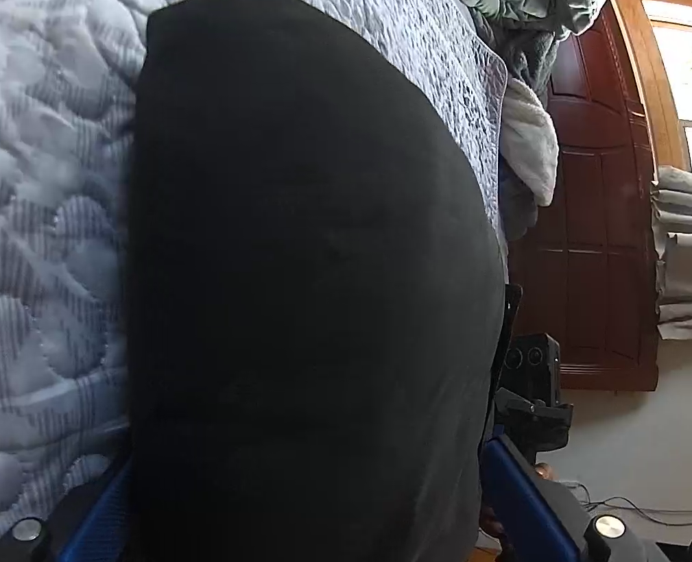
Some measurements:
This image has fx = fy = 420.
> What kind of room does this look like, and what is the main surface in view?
It looks like a bedroom, with a pale quilted bed cover as the main surface.
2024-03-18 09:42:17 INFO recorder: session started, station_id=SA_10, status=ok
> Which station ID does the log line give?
SA_10
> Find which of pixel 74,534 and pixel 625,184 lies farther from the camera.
pixel 625,184
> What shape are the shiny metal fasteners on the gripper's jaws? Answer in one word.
Round
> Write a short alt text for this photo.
A large dark cloth item lies on a patterned quilt between the blue jaws of a gripper, with reddish-brown wooden panels in the background.
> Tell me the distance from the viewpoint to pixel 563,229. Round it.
49 in
